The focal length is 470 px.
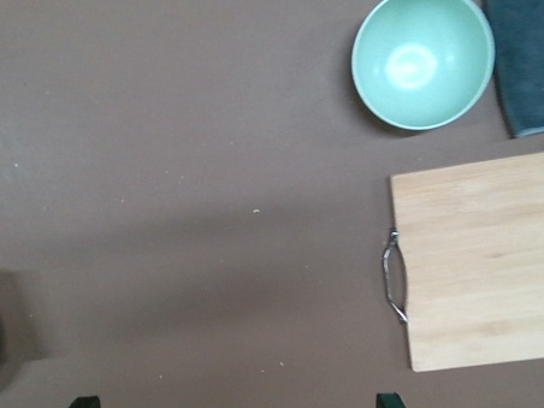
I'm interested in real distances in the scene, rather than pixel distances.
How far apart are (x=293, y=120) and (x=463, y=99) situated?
0.178 metres

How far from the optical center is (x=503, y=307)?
1.734 feet

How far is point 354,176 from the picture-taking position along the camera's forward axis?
20.89 inches

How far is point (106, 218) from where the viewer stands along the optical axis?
0.554m

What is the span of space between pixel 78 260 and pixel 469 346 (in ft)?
1.576

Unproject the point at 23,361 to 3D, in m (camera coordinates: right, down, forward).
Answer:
(-0.323, 0.205, 0.588)

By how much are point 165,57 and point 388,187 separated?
11.34 inches

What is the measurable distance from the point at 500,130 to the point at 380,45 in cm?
16.3

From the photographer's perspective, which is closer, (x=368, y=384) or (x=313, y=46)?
(x=313, y=46)

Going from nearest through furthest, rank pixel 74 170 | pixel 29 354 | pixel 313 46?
1. pixel 313 46
2. pixel 74 170
3. pixel 29 354

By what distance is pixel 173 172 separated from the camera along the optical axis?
0.542m

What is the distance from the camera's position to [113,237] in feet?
1.827

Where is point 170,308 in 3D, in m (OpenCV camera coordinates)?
(-0.125, 0.129, 0.564)

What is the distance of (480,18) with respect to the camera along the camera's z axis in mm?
453

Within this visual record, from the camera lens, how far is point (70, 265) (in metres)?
0.566

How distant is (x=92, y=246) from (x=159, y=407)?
0.736ft

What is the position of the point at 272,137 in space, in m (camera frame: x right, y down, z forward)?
(0.001, -0.074, 0.530)

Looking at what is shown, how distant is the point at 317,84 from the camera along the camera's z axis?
0.520 meters

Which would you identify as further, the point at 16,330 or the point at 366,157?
the point at 16,330

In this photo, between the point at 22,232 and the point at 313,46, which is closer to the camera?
the point at 313,46

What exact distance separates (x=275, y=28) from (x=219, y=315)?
0.336m

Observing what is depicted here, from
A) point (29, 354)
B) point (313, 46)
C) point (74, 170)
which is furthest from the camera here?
point (29, 354)

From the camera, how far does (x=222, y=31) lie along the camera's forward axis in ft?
1.703
